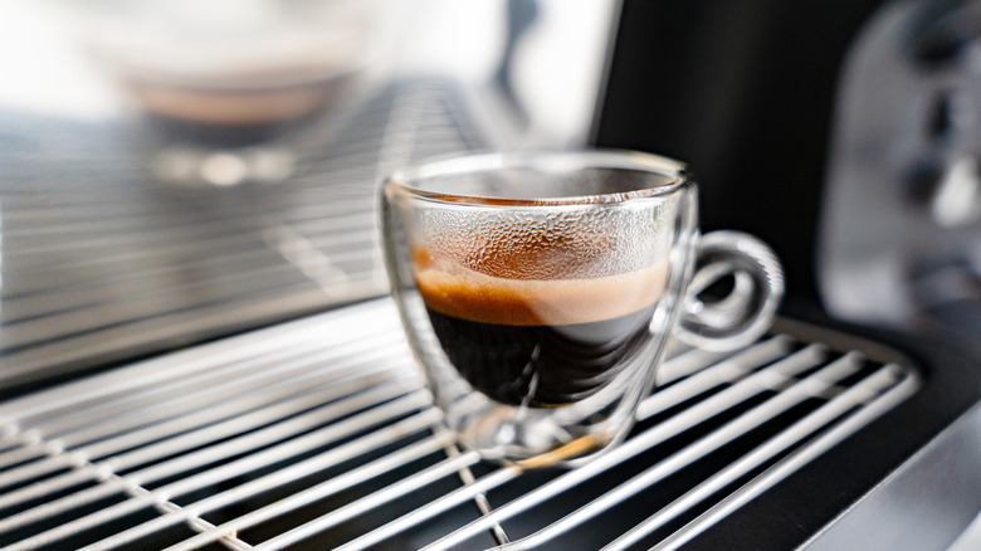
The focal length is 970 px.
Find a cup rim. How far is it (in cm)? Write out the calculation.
Location: (541, 164)
Endpoints: (385, 179), (687, 174)
Size in pixels = sqrt((687 - 385)^2 + (179 - 174)^2) = 302 px
Real size ≈ 6.9 cm
Distance = focal length * real size / size in pixels = 970 * 6.9 / 302 = 22.2 cm
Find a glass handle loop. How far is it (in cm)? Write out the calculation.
Location: (740, 296)
Endpoints: (709, 349), (752, 237)
Size in pixels = sqrt((752 - 709)^2 + (349 - 237)^2) = 120 px
Real size ≈ 2.8 cm
Distance = focal length * real size / size in pixels = 970 * 2.8 / 120 = 22.6 cm
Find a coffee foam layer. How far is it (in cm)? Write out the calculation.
Location: (535, 296)
Endpoints: (419, 291), (658, 298)
Size in pixels = sqrt((658 - 419)^2 + (298 - 291)^2) = 239 px
Real size ≈ 4.7 cm
Distance = focal length * real size / size in pixels = 970 * 4.7 / 239 = 19.1 cm
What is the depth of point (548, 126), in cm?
29.4
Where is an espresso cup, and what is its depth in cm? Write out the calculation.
Location: (559, 291)
Endpoints: (396, 298), (781, 283)
Size in pixels = sqrt((781 - 396)^2 + (298 - 283)^2) = 385 px
Real size ≈ 8.0 cm
Distance = focal length * real size / size in pixels = 970 * 8.0 / 385 = 20.2 cm
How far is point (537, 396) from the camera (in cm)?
20.3
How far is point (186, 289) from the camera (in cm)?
24.0
